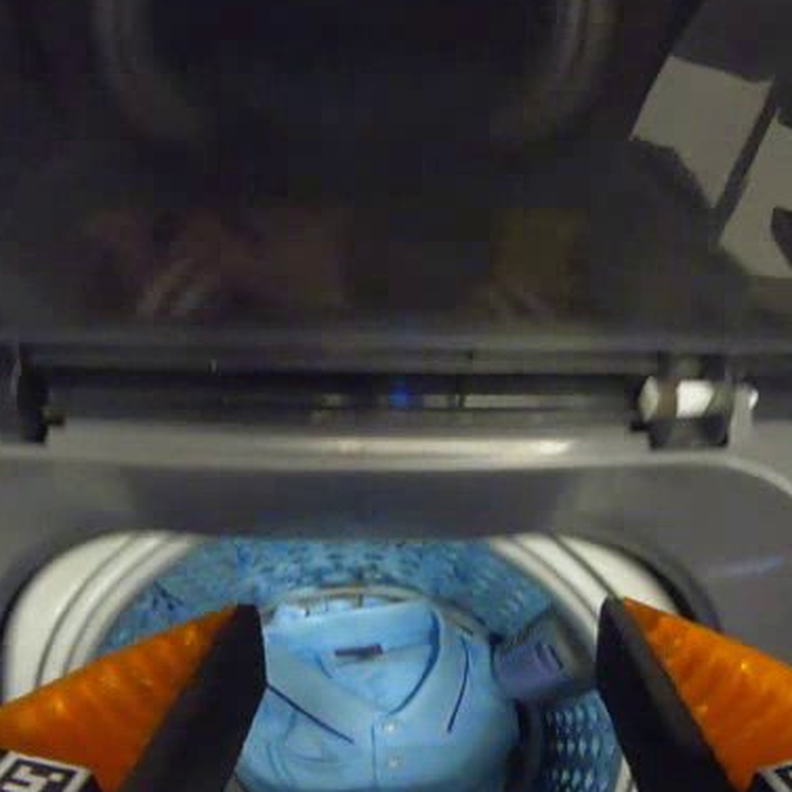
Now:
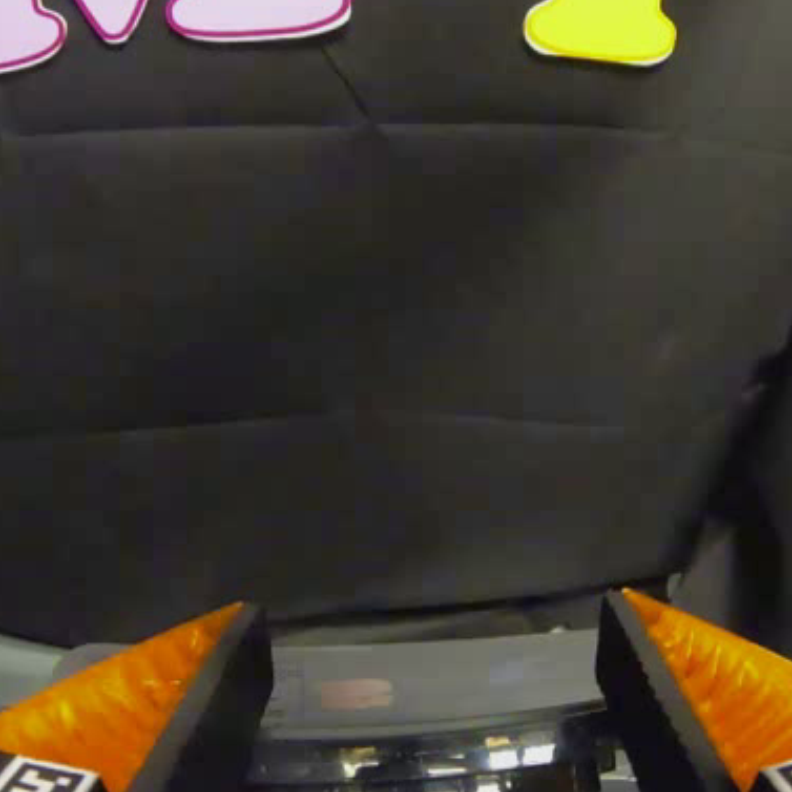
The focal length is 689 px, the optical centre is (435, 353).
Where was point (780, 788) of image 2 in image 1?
on the gripper
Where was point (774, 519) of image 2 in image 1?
out of view
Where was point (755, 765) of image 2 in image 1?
on the gripper
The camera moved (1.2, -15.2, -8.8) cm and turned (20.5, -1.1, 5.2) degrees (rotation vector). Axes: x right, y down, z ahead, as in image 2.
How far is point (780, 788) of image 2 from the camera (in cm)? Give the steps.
Match in image 1: it moves with the camera, so can't triangulate
Depth ~ 6.4 cm
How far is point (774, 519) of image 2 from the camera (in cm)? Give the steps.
Match in image 1: out of view, so can't triangulate
Depth ~ 79.7 cm
